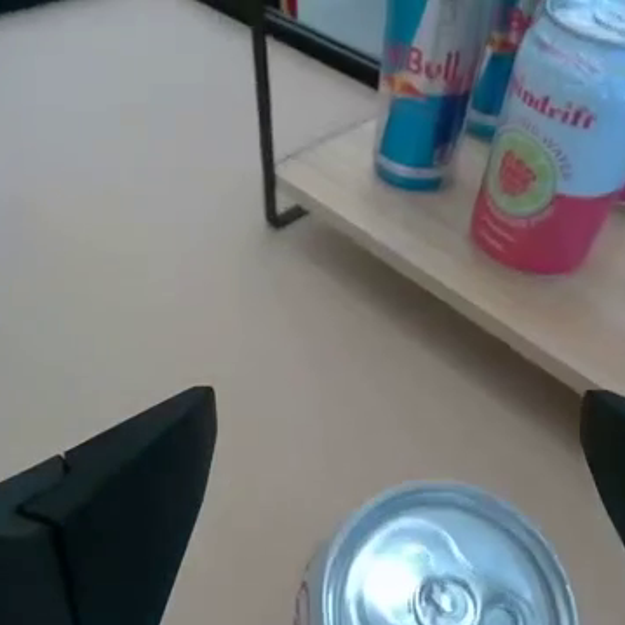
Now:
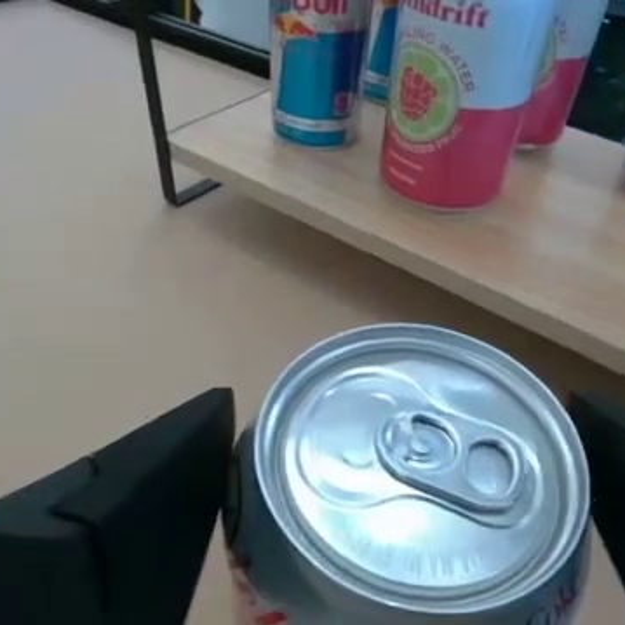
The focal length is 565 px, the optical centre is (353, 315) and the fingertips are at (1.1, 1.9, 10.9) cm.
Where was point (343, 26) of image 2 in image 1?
[450, 90]
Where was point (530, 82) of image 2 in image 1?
out of view
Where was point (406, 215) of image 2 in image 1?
[491, 273]
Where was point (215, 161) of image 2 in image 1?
[318, 199]
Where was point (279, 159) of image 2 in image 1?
[377, 200]
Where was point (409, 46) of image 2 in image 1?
[514, 132]
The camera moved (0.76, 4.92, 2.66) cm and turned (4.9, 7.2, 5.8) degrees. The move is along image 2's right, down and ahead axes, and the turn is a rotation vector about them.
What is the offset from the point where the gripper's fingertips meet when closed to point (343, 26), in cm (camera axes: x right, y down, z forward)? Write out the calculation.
Same point in image 1: (450, 90)
Lens distortion: small
Without the rotation = (450, 90) rotated by (-4.9, -7.2, -5.8) degrees = (357, 142)
Shift in y = 142 - 26 = 116 px
Pixels from centre = 142 - 315 = -173 px
Depth = (focal length · move down - pixels from centre · move ahead) / shift = (565 · 4.92 - (-173) · 2.66) / 116 = (2779.8 - (-460.18)) / 116 = 3239.98 / 116 = 27.9 cm
Right of the camera = (x - centre x) · depth / focal length = (343 - 353) · 27.9 / 565 = -0.5 cm
Down from the camera = (y - centre y) · depth / focal length = (26 - 315) · 27.9 / 565 = -14.3 cm
Offset = (right, down, depth) - fingertips = (-0.5, -14.3, 27.9) - (1.1, 1.9, 10.9) = (-1.6, -16.2, 17.0) cm
Would closing now pinch that exact spot? no
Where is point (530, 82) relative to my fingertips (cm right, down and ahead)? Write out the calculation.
Same point in image 1: out of view, so can't triangulate
Depth ≈ 25.2 cm
Right of the camera = (x - centre x) · depth / focal length = (530 - 353) · 25.2 / 565 = 7.9 cm
Down from the camera = (y - centre y) · depth / focal length = (82 - 315) · 25.2 / 565 = -10.4 cm
Offset = (right, down, depth) - fingertips = (7.9, -10.4, 25.2) - (1.1, 1.9, 10.9) = (6.8, -12.3, 14.3) cm
Would closing now pinch that exact spot? no
